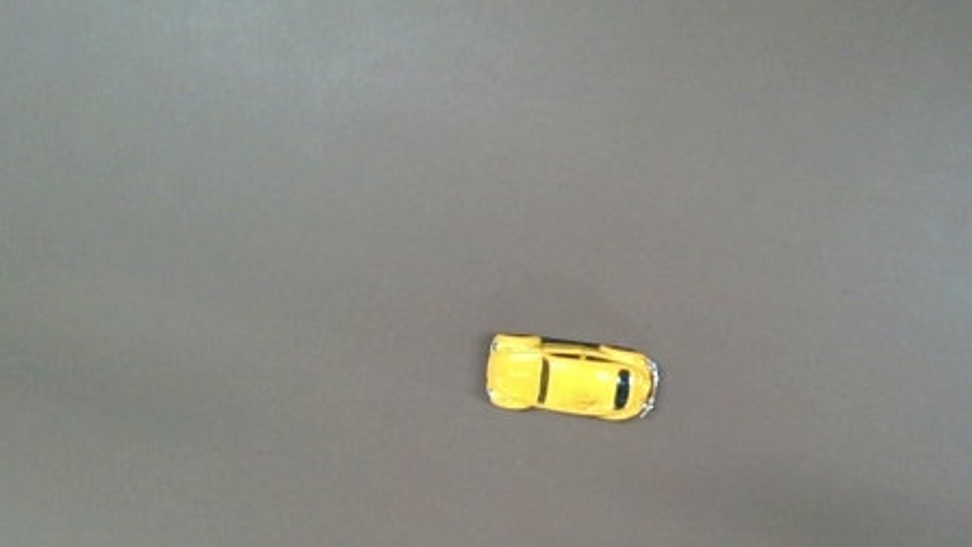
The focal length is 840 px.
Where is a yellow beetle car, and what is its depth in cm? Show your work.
Position in the image: (597, 380)
Opposite edges: (486, 368), (657, 387)
Size in the image = √((657 − 486)² + (387 − 368)²) = 172 px
Real size ≈ 10.9 cm
Distance from the camera = focal length × real size ÷ size in the image = 840 × 10.9 ÷ 172 = 53.2 cm
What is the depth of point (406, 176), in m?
0.53
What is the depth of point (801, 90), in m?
0.51
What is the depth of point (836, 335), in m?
0.54
